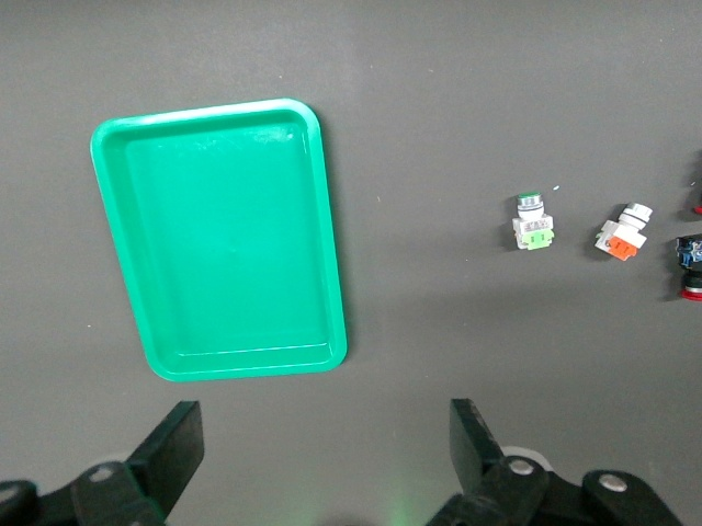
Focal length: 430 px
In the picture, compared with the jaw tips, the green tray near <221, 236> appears higher.
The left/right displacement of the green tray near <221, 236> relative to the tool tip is 0.156 meters to the left.
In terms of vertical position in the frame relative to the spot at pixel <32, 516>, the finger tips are further up.
